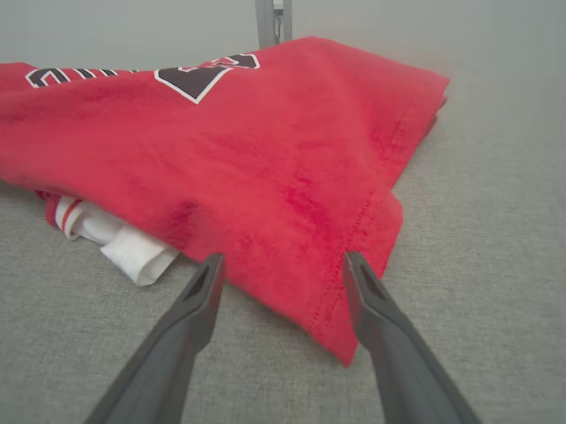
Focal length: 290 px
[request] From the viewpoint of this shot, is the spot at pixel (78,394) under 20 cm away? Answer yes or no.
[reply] yes
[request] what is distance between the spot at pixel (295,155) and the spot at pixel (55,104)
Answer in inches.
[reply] 5.9 in
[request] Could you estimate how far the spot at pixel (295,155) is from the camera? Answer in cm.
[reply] 16.7 cm
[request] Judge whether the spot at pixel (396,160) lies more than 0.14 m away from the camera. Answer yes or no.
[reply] yes
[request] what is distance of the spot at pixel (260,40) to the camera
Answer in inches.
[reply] 25.5 in
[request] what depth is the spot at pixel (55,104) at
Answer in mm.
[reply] 177 mm
